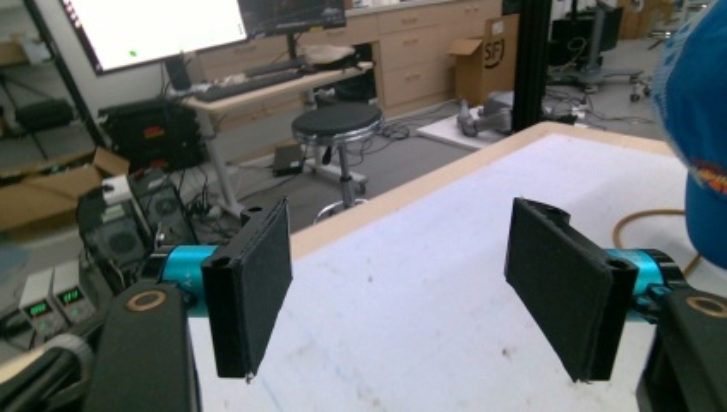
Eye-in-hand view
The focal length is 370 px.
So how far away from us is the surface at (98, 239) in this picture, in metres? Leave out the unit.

1.3

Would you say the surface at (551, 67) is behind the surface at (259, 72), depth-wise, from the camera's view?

yes

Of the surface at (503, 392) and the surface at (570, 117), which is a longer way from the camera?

surface at (570, 117)

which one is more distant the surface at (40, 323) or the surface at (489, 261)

surface at (40, 323)

